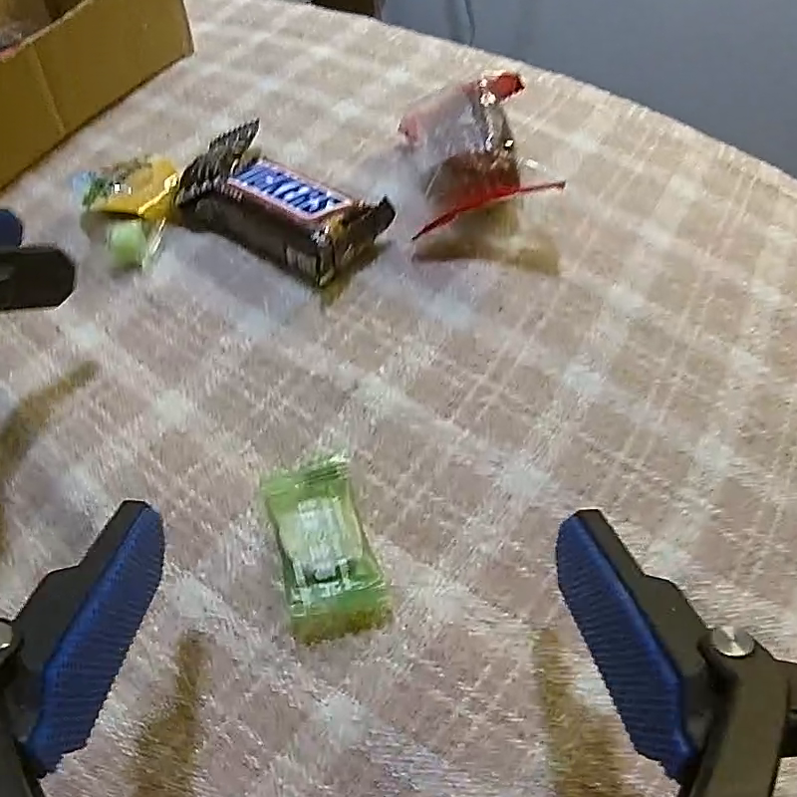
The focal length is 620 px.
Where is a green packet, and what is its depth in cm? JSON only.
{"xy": [337, 588], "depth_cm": 14.1}
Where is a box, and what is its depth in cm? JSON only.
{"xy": [110, 8], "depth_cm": 25.3}
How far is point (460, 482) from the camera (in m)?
0.16
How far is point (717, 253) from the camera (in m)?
0.20
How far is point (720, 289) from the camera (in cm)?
19.5
